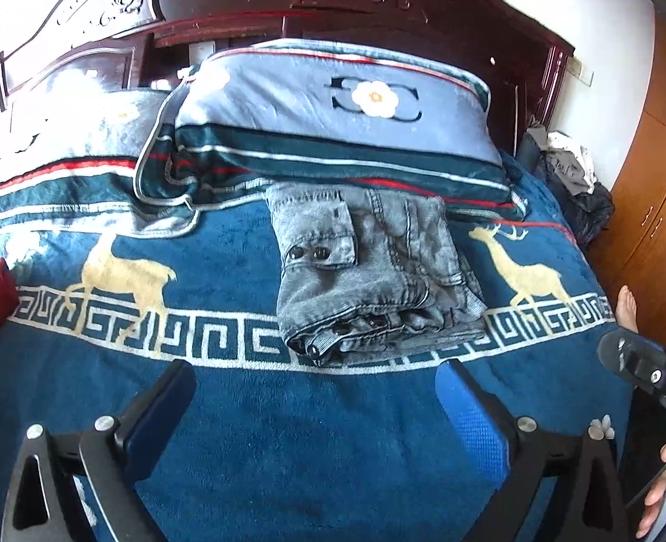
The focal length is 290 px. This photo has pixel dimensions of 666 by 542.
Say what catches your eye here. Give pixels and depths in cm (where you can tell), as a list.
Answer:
- folded grey jeans [366, 273]: 26.3 cm
- pillow [342, 107]: 44.5 cm
- blue deer blanket [233, 254]: 33.4 cm
- wooden wardrobe [653, 216]

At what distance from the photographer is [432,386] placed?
25.1cm

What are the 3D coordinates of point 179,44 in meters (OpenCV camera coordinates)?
(-0.402, -0.626, 0.525)

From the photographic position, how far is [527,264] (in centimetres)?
39.1

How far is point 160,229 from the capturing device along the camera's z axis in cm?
33.0

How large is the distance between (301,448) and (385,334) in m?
0.118

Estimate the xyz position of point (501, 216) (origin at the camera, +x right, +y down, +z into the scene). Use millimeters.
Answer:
(308, -100, 460)

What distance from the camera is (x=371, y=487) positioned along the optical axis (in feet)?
0.575

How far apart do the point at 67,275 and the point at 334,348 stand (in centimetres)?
34.9

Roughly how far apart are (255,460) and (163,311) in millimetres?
175

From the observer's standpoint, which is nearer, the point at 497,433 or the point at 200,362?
the point at 497,433

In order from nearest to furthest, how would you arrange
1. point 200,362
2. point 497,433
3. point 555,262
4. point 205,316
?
point 497,433
point 200,362
point 205,316
point 555,262

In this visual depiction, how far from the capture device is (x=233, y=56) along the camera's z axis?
1.415 ft

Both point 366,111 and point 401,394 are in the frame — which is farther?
point 366,111

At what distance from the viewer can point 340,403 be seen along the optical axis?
0.744 feet

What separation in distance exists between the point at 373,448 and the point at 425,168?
0.420m

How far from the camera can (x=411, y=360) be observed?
10.66 inches

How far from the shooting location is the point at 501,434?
0.062 meters
